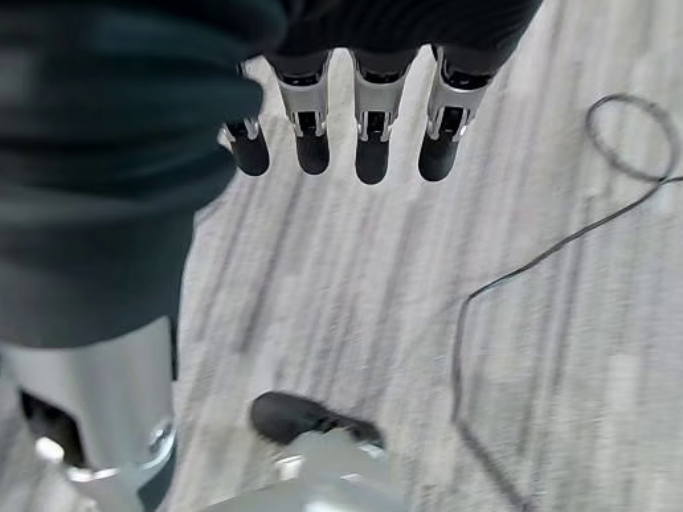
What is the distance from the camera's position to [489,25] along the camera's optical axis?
0.088 m

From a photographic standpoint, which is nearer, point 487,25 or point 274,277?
point 487,25

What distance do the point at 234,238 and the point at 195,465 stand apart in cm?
31.3

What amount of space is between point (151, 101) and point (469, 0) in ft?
0.200

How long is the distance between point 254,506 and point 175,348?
0.671 ft

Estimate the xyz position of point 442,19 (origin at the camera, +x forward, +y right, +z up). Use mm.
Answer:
(82, 19, 45)

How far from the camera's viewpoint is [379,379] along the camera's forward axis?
56.1cm

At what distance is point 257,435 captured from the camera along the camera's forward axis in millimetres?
551

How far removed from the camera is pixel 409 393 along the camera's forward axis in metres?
0.555

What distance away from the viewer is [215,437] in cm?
55.3

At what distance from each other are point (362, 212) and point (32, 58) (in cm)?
58.7

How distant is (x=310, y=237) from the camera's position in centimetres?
61.4

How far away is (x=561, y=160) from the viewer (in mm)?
622

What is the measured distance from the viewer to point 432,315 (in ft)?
1.899

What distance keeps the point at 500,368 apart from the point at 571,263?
0.178 m

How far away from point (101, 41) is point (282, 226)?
0.582 metres

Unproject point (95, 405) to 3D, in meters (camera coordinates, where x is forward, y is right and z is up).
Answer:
(0.060, -0.035, -0.022)

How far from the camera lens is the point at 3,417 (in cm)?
56.1

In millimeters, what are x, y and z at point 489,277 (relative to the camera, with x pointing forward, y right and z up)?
(588, 208, -30)

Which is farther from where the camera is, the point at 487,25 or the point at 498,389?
the point at 498,389

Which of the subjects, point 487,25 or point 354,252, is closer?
point 487,25
